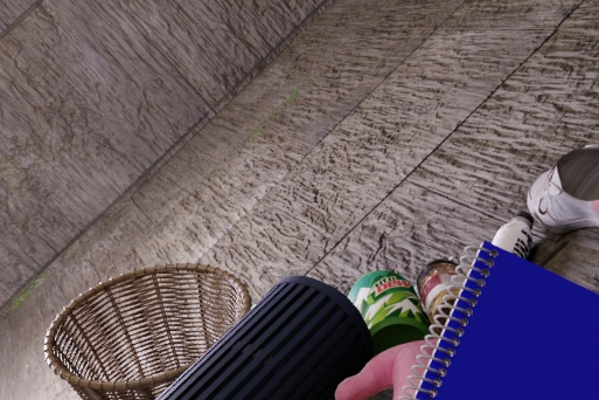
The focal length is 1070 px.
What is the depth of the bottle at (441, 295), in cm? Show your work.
Endpoints: (460, 265), (430, 330)
True size ≈ 7.6 cm
Apparent size = √((460 − 430)² + (330 − 265)²) = 72 px
Distance from the camera = focal length × true size ÷ apparent size = 1070 × 7.6 ÷ 72 = 112.9 cm
